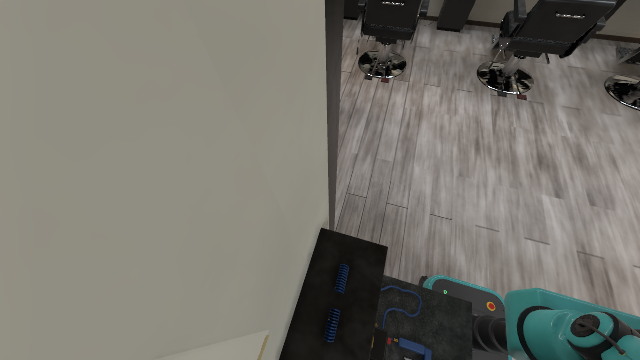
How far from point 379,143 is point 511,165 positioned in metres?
1.225

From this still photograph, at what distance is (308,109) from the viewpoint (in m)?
0.210

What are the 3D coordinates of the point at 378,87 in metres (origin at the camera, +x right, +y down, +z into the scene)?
(0.702, -1.110, 2.783)

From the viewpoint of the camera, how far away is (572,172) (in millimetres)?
2109

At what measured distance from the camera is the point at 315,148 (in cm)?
27.2

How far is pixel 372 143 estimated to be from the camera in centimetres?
236.6

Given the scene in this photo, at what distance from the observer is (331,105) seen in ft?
1.603

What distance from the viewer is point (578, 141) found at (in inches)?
89.63

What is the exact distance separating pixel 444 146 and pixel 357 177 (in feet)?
3.123

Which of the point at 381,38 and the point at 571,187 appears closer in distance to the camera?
the point at 571,187

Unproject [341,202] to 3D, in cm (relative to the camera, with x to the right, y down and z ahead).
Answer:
(19.0, 19.9, 205.3)

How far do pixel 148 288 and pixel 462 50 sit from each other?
13.074 feet

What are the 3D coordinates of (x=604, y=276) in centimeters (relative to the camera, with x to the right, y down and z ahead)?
(206.0, 69.9, 167.9)

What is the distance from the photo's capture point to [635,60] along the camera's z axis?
8.422 ft

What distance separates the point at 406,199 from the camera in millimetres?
2042

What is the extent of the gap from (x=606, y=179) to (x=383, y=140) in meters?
1.963

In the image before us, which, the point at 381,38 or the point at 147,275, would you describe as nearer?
the point at 147,275

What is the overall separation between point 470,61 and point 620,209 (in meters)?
2.117

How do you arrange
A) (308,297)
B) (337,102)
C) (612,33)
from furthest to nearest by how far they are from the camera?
(612,33)
(337,102)
(308,297)

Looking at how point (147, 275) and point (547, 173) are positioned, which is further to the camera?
point (547, 173)

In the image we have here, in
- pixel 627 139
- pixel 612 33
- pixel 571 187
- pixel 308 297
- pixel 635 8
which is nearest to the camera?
pixel 308 297

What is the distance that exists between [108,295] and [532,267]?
7.931ft

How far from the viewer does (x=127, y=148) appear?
0.206ft
